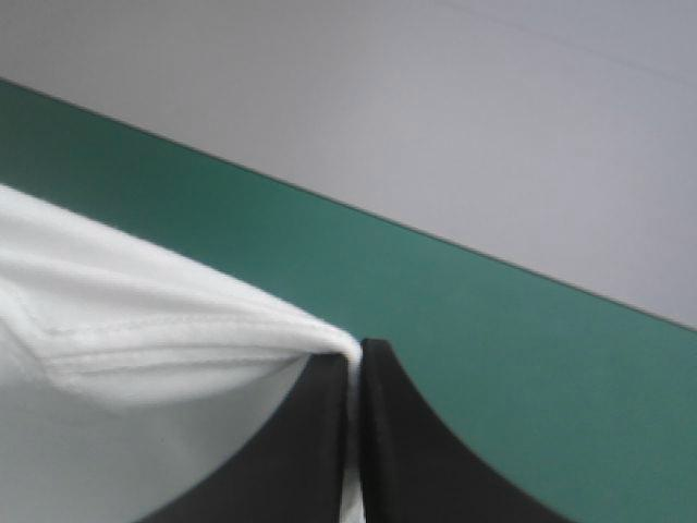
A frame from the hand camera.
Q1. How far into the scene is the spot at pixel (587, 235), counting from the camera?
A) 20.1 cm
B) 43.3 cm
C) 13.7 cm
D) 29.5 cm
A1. B)

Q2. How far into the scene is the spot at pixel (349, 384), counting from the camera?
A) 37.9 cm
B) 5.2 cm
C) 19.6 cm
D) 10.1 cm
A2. D)

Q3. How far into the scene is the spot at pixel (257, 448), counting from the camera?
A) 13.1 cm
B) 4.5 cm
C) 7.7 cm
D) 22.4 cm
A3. C)

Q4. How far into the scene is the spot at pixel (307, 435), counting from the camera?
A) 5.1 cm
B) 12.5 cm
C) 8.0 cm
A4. C)

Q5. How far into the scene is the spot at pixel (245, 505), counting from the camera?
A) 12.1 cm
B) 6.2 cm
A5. B)

